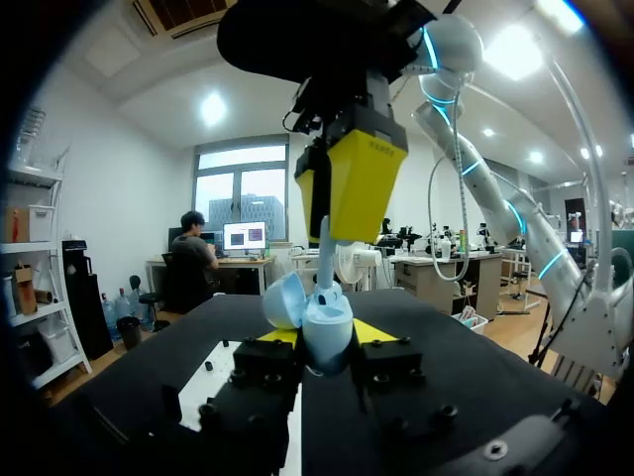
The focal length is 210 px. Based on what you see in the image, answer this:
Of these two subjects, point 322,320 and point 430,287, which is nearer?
point 322,320

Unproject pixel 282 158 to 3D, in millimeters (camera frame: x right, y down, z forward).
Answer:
(-649, -1258, 2896)

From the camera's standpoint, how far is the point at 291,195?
287.1 cm

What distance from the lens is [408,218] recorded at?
108.91 inches

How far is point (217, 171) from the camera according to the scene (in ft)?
9.375

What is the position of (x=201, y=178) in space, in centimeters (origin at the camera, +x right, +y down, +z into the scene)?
(-203.9, -103.7, 286.2)

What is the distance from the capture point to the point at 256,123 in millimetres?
2348

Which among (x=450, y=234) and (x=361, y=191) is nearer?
(x=361, y=191)

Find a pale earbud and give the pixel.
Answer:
(325, 248)

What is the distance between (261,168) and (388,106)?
317.6 cm

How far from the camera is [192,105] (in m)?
1.613

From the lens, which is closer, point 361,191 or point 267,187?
point 361,191

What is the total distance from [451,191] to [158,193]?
434.8 cm

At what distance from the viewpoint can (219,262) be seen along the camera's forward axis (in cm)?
186.5

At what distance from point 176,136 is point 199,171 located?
0.789 m

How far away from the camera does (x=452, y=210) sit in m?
2.813

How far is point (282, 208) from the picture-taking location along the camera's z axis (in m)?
2.926

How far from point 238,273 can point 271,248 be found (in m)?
0.637
